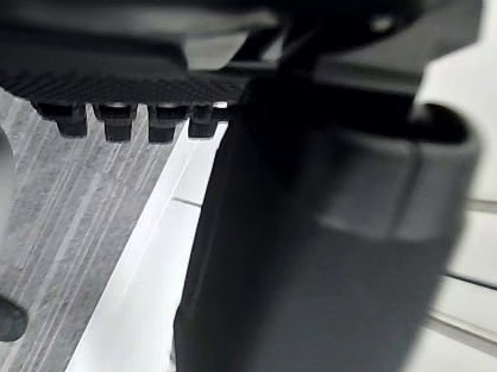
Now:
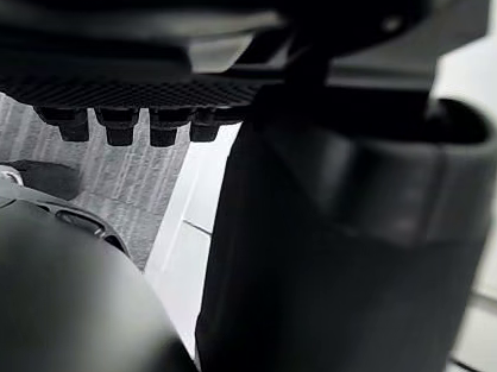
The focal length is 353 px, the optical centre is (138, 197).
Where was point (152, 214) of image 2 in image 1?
[139, 193]
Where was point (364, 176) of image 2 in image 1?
on the gripper
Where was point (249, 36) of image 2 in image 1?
on the gripper
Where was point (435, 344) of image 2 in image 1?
on the gripper
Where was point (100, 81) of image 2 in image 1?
on the gripper
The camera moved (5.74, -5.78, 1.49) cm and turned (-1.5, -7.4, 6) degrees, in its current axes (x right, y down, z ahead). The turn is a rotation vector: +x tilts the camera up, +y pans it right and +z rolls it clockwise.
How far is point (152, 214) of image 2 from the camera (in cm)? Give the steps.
In image 1: (139, 193)
Lens distortion: small
With the camera's turn undone = (139, 193) rotated by (1.5, 7.4, -6) degrees = (184, 181)
Disparity in y = 181 - 214 = -33 px
Pixels from centre = 181 - 197 = -16 px
Depth = (focal length × move down - pixels from centre × move ahead) / disparity = (353 × (-5.78) - (-16) × 1.49) / (-33) = (-2040.34 - (-23.84)) / (-33) = -2016.5 / (-33) = 61.1 cm
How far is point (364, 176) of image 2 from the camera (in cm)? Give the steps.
In image 1: it moves with the camera, so can't triangulate
Depth ≈ 4.3 cm
